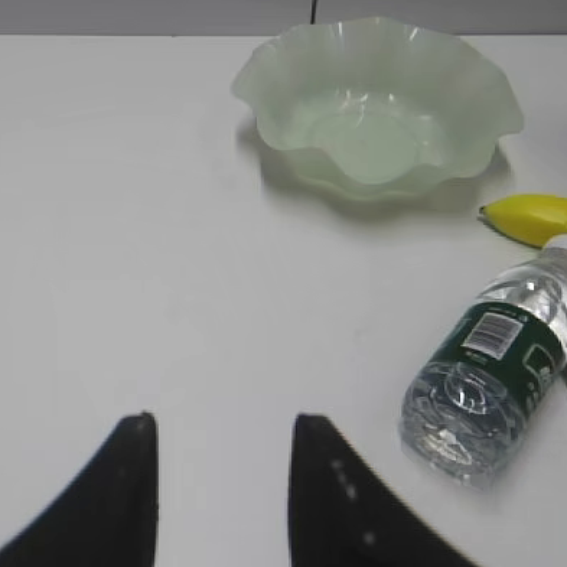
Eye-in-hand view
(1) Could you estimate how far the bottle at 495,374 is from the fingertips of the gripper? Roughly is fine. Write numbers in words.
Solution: twenty-eight centimetres
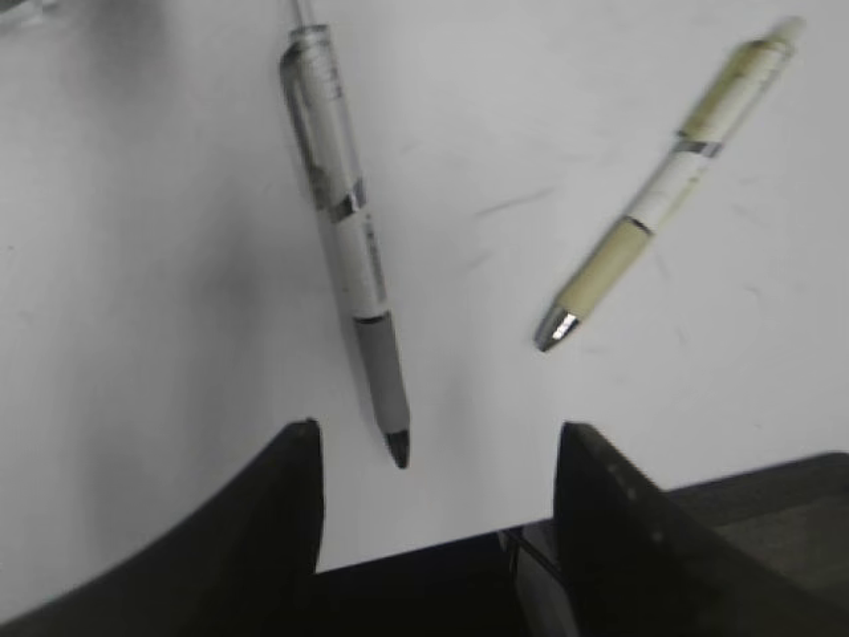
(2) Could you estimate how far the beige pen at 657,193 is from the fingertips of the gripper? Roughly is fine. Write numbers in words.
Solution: sixteen centimetres
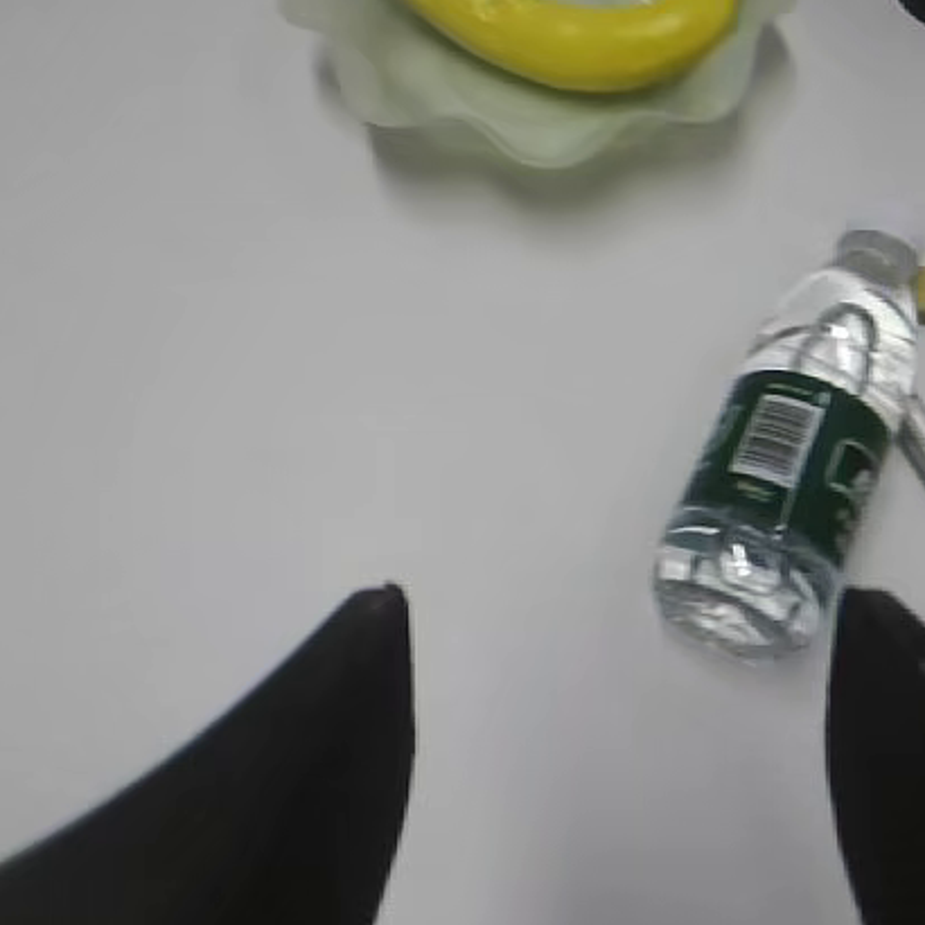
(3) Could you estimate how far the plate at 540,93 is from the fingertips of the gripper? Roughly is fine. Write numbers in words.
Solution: forty-two centimetres
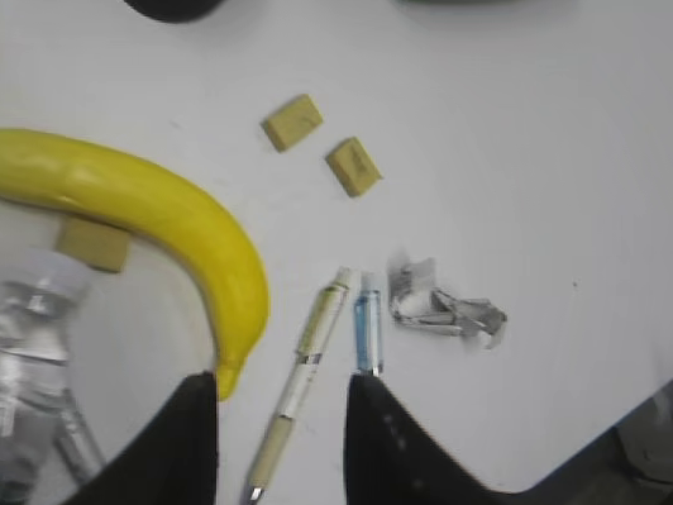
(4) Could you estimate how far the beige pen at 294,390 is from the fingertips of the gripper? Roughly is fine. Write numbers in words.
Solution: twenty-four centimetres
